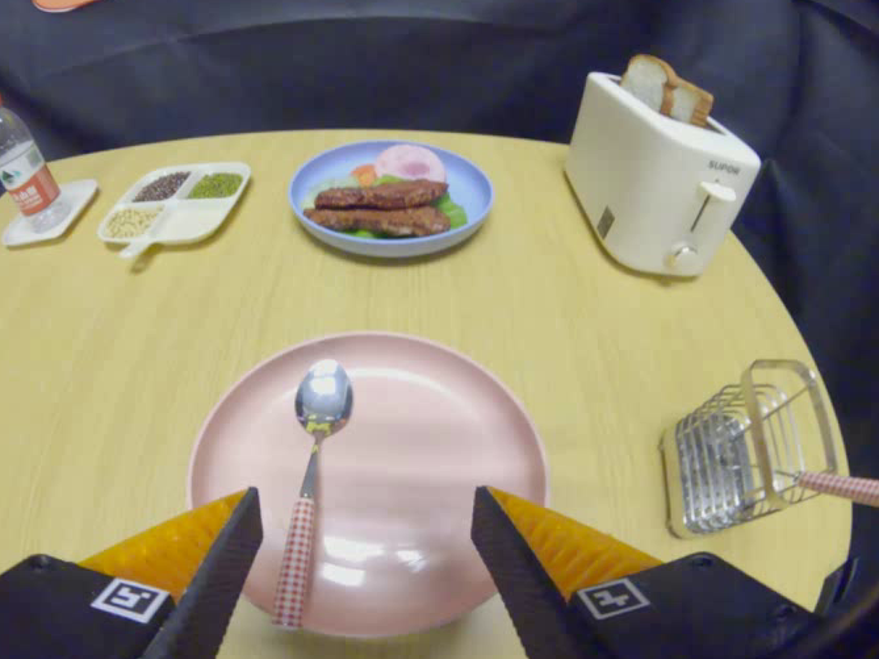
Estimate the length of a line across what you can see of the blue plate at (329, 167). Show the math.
Real span ~ 20.6 cm
Edges: (289, 198), (492, 198)
Span in pixels = 492 - 289 = 203 px
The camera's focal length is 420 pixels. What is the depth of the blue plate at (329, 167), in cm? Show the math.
Depth = focal length * real span / span in pixels = 420 * 20.6 / 203 = 42.6 cm
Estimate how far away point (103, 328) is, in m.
0.319
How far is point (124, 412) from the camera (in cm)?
26.6
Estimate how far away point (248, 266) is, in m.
0.369
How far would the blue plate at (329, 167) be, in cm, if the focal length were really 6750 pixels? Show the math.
Depth = focal length * real span / span in pixels = 6750 * 20.6 / 203 = 685.0 cm
